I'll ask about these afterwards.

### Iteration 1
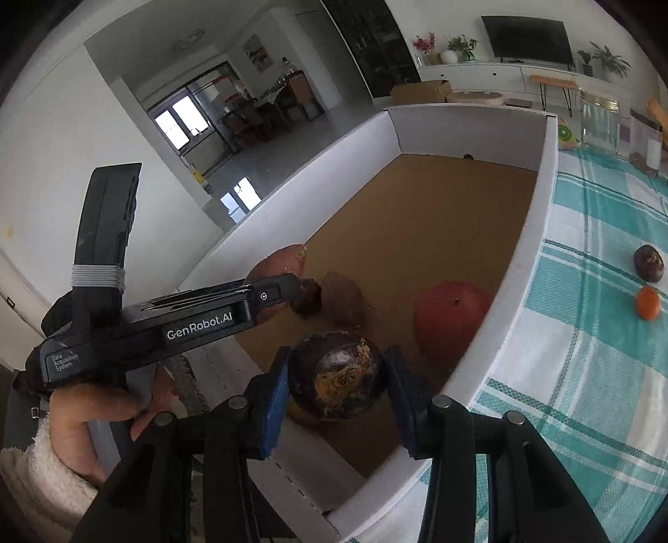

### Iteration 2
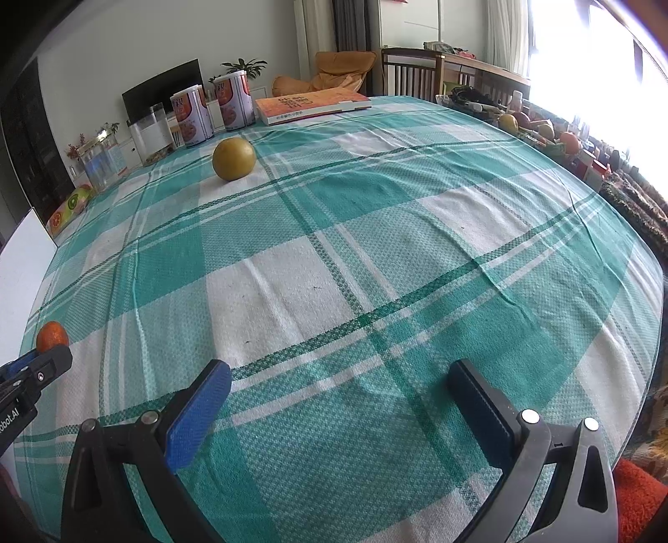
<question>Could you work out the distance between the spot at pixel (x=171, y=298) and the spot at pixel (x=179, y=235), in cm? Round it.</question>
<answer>7 centimeters</answer>
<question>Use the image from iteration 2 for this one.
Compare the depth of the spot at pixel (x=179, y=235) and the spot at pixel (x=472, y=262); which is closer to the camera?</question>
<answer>the spot at pixel (x=472, y=262)</answer>
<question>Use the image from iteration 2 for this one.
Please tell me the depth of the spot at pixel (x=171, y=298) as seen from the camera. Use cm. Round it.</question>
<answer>15 centimeters</answer>
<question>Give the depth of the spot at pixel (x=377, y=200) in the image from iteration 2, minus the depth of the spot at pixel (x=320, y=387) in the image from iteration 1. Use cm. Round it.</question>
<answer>10 centimeters</answer>
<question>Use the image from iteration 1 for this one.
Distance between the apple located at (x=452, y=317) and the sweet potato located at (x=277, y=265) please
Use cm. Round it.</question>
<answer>13 centimeters</answer>
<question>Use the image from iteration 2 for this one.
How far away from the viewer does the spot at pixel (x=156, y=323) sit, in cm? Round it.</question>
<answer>14 centimeters</answer>
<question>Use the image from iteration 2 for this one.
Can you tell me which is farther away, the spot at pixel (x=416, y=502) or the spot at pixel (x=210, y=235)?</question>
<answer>the spot at pixel (x=210, y=235)</answer>
